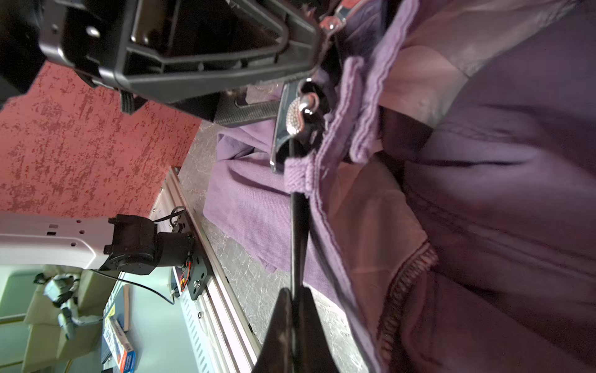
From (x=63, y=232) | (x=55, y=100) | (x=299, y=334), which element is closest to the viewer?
(x=299, y=334)

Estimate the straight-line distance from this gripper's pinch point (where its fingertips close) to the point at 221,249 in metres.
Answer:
0.334

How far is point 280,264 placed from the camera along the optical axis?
0.285m

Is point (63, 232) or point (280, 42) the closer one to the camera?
point (280, 42)

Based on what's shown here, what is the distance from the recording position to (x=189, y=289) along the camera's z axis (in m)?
0.417

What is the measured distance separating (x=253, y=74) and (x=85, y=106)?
2.180 feet

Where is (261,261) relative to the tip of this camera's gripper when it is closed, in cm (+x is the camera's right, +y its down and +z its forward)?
(-5.0, 5.7, 21.6)

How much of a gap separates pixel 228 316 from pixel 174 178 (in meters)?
0.435

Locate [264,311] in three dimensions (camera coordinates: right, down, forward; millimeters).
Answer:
(-43, 168, 294)

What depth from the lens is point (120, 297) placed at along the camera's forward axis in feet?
2.169

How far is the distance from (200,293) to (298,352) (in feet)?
1.333

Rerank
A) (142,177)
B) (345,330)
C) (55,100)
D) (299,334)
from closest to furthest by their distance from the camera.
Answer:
1. (299,334)
2. (345,330)
3. (55,100)
4. (142,177)

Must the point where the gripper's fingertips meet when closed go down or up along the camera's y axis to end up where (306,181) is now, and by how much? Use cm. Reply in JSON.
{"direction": "up", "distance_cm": 5.2}

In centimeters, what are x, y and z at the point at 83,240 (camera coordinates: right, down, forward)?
(-31.1, 7.8, 30.7)

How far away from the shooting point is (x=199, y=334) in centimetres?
37.9

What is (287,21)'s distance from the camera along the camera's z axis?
0.084m

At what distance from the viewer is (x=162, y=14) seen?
0.305ft

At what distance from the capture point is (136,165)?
632 mm

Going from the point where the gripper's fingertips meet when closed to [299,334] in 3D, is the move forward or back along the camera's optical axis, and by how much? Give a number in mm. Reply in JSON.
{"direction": "back", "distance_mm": 24}

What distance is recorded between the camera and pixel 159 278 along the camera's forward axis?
0.529m

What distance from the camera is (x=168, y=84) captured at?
0.097m

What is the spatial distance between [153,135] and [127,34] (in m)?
0.642

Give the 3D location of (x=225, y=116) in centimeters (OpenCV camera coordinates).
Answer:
(-4.8, -4.4, 14.6)

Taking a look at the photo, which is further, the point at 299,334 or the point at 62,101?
the point at 62,101

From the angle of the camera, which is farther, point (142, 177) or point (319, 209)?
point (142, 177)

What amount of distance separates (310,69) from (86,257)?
0.411 m

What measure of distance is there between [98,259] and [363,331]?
408mm
